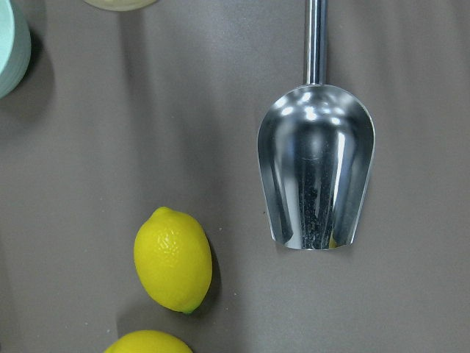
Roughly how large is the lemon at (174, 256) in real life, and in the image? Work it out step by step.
Physical span: about 7.7 cm
Endpoints: (159, 304), (187, 215)
Span in the image = sqrt((187 - 159)^2 + (304 - 215)^2) = 93 px
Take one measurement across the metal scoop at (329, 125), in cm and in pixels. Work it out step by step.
Physical span: about 9.2 cm
Endpoints: (261, 125), (373, 125)
Span in the image = 373 - 261 = 112 px
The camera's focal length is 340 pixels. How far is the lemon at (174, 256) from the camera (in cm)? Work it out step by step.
Distance from the camera = focal length * physical span / span in the image = 340 * 7.7 / 93 = 28.2 cm
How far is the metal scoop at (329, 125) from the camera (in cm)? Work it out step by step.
Distance from the camera = focal length * physical span / span in the image = 340 * 9.2 / 112 = 27.9 cm
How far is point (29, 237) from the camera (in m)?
0.35
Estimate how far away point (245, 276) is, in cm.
33.0
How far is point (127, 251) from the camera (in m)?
0.34
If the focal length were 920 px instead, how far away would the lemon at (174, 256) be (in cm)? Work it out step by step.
Distance from the camera = focal length * physical span / span in the image = 920 * 7.7 / 93 = 76.2 cm
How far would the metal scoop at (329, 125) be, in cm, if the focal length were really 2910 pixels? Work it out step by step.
Distance from the camera = focal length * physical span / span in the image = 2910 * 9.2 / 112 = 239.0 cm
